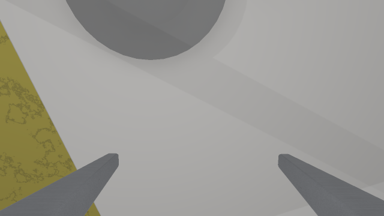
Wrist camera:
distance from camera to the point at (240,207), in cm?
Looks like 40.4 centimetres.

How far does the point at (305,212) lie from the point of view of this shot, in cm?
Roughly 42.7 centimetres from the viewpoint.

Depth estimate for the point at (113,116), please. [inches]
Its depth is about 12.6 inches.

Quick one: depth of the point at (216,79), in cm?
Somewhere near 32.3 centimetres.

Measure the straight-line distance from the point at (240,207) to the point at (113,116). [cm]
Somewhere around 27.2 centimetres.

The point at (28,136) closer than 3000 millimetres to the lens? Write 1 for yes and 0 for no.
1

